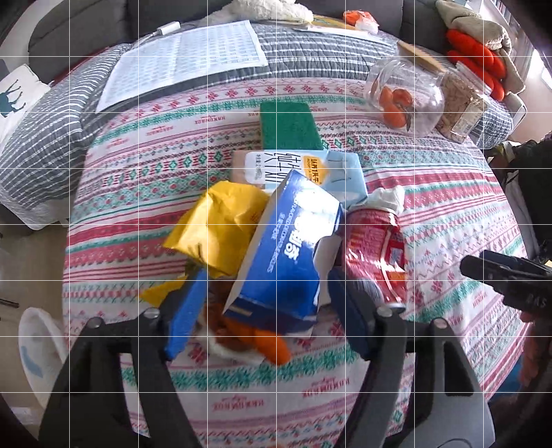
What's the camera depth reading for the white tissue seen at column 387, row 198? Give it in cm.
16.9 cm
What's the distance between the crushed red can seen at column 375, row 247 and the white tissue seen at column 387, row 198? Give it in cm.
5.4 cm
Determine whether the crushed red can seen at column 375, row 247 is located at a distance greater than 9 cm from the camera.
yes
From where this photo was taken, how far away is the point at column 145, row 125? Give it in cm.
24.4 cm
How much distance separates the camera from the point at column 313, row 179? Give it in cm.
17.6 cm
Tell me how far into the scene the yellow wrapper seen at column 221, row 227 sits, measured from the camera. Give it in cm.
13.4 cm
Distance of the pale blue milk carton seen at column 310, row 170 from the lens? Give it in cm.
17.8 cm
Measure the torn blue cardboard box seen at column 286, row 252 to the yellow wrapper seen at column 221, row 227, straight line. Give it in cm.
4.4 cm
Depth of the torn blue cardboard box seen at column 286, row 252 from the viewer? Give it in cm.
12.5 cm
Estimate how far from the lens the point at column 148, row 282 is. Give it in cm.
16.0 cm
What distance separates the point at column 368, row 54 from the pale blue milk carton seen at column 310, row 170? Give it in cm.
35.8 cm
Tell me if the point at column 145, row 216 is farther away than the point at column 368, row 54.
no
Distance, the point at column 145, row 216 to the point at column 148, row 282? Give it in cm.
6.8 cm
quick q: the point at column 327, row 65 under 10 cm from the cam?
no
